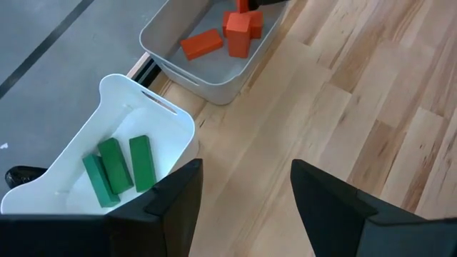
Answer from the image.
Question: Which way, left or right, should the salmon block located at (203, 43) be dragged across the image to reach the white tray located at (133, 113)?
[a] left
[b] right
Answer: [a]

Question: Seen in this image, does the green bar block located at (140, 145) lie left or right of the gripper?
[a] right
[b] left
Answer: [b]

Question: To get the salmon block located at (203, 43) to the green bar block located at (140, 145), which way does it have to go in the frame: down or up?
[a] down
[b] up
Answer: [a]

